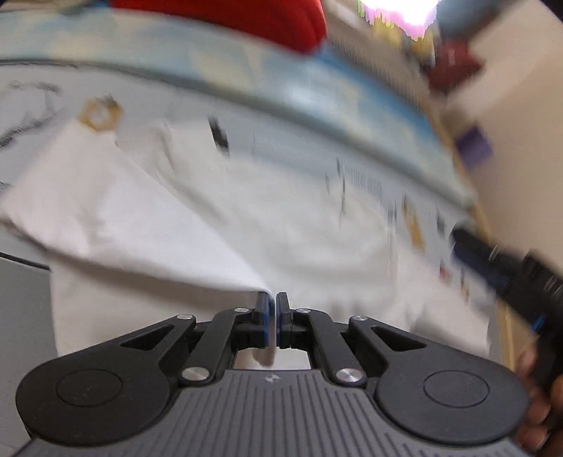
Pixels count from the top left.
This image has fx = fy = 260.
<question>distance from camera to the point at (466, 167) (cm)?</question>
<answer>approximately 116.1 cm</answer>
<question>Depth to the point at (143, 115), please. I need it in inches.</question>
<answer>approximately 12.4 in</answer>
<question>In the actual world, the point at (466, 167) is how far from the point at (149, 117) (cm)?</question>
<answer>approximately 155.0 cm</answer>
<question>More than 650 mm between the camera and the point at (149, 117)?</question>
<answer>no</answer>
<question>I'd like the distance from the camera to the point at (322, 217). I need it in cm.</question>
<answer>approximately 39.4 cm</answer>
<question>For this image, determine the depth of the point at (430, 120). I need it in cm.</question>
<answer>approximately 107.7 cm</answer>
